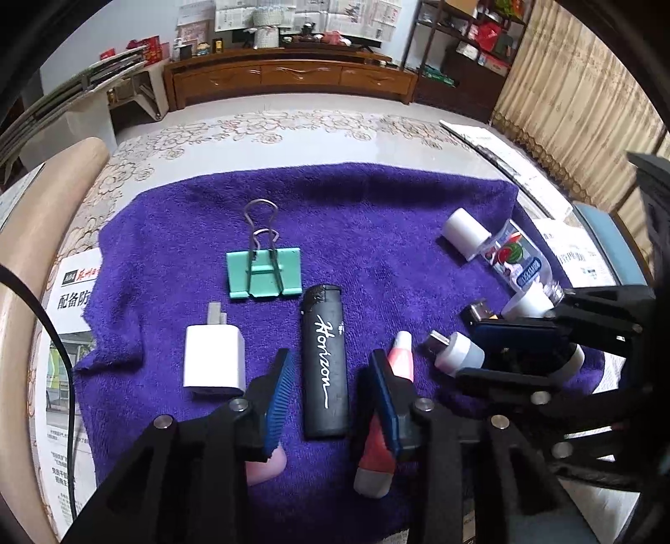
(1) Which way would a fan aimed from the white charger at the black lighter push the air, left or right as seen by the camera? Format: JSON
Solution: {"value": "right"}
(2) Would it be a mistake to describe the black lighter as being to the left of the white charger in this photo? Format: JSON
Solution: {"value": "yes"}
